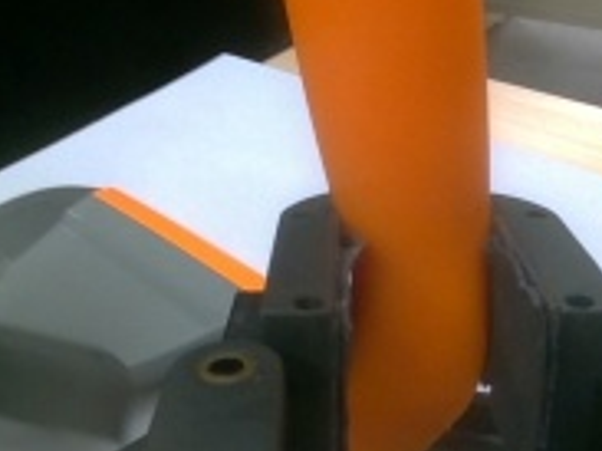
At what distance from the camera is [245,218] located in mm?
408

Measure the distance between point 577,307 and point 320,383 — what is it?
0.028 metres

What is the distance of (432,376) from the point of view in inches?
3.63

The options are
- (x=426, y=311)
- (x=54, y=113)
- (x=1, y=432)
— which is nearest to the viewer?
(x=426, y=311)

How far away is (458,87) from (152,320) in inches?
11.22

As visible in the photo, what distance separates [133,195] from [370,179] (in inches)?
14.93

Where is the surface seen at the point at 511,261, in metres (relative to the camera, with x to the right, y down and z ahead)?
(0.026, 0.004, 0.087)

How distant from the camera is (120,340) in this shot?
34.3 centimetres

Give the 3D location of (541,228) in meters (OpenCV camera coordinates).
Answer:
(0.032, 0.000, 0.093)

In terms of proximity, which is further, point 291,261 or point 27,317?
point 27,317

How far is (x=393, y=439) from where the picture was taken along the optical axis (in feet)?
0.304

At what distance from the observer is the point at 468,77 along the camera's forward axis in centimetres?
8.6

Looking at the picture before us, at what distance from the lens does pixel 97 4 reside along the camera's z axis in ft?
2.743

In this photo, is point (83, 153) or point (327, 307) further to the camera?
point (83, 153)

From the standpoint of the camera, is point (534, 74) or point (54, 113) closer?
point (54, 113)

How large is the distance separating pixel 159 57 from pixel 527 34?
144.0 centimetres

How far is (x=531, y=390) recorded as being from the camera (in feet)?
0.258

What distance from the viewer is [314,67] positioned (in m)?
0.088

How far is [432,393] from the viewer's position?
9.2 centimetres

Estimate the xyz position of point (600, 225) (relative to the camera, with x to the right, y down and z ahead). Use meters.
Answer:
(0.149, 0.000, 0.346)

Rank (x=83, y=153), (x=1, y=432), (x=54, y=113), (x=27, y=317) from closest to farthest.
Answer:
(x=1, y=432)
(x=27, y=317)
(x=83, y=153)
(x=54, y=113)

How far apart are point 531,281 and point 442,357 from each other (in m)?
0.018

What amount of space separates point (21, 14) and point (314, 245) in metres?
0.782
